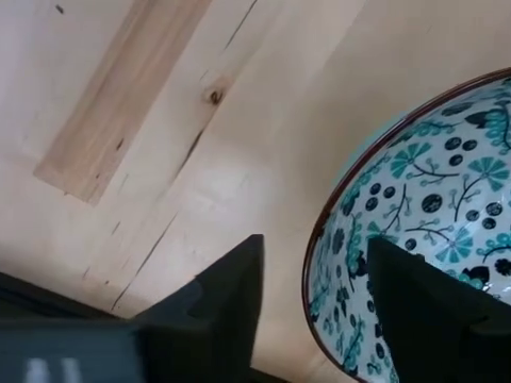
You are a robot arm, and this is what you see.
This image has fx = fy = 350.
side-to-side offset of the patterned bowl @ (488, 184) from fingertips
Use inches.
2.8 in right
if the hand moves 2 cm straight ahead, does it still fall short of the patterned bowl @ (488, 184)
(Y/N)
Y
